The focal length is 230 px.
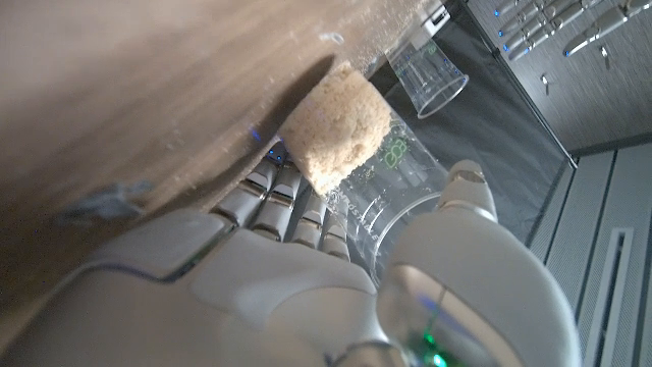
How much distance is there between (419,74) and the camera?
0.386 m

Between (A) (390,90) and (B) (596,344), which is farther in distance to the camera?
(B) (596,344)

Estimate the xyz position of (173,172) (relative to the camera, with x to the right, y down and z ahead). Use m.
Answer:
(-0.050, -0.006, 0.073)

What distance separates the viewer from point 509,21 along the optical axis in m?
0.378

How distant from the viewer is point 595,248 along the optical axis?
1.374 metres

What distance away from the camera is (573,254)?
141.9 cm

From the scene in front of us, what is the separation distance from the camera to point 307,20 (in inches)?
2.66

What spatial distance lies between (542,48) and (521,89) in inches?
38.59

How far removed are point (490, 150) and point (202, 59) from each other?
3.347 feet

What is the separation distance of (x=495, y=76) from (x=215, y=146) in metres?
1.166

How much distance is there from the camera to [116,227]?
0.070 metres

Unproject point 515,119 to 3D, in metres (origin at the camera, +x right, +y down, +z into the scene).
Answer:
(0.753, -0.269, 0.916)

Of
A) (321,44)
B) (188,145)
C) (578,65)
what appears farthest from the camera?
(578,65)

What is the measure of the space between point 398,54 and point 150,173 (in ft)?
1.426

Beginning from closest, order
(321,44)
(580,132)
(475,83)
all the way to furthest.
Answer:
(321,44), (475,83), (580,132)

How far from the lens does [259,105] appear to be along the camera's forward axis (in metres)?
0.089

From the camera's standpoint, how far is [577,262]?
4.546 ft

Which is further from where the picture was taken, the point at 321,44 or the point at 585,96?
the point at 585,96

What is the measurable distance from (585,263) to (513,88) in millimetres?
1186

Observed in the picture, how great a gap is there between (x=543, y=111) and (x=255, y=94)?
2.271 m

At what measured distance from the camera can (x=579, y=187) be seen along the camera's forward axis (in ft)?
5.390

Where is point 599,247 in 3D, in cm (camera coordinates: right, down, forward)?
(162.8, 31.0, 136.8)

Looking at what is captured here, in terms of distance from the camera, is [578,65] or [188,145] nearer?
[188,145]
